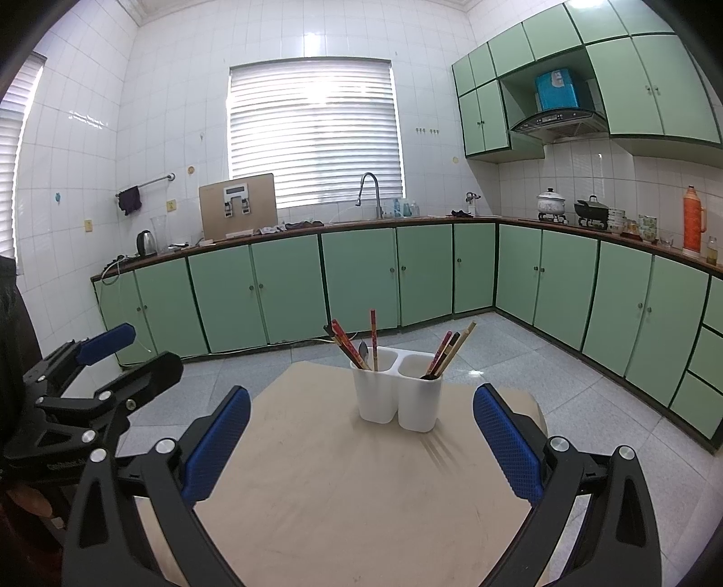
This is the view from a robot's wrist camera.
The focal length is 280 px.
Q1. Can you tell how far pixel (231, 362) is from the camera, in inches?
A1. approx. 66.8 inches

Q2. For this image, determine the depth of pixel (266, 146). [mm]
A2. approx. 1846 millimetres

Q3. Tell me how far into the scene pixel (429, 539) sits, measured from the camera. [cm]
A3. approx. 24.6 centimetres

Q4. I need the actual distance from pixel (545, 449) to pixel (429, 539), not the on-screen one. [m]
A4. approx. 0.304 metres

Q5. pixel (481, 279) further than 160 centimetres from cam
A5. yes

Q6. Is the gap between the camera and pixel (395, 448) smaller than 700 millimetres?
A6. yes

